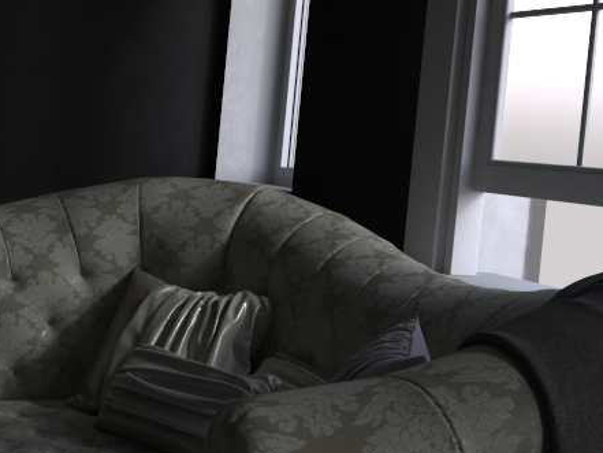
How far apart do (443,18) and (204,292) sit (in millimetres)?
1165

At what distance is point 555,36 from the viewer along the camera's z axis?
3.58m

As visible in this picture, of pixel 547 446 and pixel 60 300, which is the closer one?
pixel 547 446

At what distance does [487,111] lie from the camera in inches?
150

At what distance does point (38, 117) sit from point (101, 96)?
318 mm

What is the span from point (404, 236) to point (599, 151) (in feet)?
3.47

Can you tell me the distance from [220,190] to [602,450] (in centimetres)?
247

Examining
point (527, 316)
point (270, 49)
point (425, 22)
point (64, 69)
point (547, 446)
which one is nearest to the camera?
point (547, 446)

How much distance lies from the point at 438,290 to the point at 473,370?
5.18ft

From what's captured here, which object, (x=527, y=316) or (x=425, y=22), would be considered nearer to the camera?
(x=527, y=316)

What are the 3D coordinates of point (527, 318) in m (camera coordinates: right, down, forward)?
(0.31, 0.12, 1.68)

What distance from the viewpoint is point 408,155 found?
14.1 feet

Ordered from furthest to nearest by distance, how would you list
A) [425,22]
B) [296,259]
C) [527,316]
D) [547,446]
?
[425,22] → [296,259] → [527,316] → [547,446]

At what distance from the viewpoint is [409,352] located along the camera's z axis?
2642 mm

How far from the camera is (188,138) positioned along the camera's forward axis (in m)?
5.86

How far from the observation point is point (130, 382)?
318cm

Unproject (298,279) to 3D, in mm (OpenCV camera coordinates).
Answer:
(-9, 152, 3495)

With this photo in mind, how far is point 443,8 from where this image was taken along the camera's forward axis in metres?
3.91

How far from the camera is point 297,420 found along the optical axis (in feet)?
4.74

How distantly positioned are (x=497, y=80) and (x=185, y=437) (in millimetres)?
1533

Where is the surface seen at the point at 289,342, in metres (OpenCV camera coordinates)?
(-0.04, 0.33, 3.43)

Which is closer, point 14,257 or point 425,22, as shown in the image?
point 14,257

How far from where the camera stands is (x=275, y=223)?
12.1ft
